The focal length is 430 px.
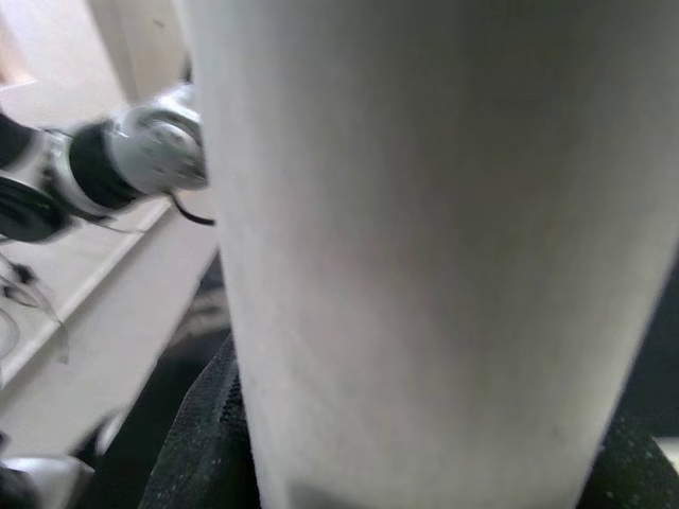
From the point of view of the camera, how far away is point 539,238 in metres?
0.047

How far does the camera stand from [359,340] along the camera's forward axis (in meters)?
0.053

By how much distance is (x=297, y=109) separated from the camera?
0.152ft

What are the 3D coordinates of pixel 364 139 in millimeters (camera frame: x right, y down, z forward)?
(3, -12, 46)

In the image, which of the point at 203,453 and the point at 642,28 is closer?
the point at 642,28

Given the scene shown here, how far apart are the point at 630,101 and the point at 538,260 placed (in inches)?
0.73

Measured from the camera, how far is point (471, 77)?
42 mm

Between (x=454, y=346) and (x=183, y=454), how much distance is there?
42 mm

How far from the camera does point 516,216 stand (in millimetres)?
46

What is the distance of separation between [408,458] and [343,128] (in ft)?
0.147

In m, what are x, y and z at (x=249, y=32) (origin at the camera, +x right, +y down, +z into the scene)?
(-0.009, -0.023, 0.045)

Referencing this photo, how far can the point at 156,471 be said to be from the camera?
6.1 centimetres

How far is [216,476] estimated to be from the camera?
60 mm

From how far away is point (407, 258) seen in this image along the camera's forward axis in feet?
0.160

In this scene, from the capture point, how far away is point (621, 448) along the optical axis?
0.065m

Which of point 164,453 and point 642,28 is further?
point 164,453

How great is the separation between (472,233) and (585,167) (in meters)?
0.013

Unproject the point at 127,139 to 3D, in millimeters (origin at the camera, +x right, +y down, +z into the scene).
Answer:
(-137, -71, 277)
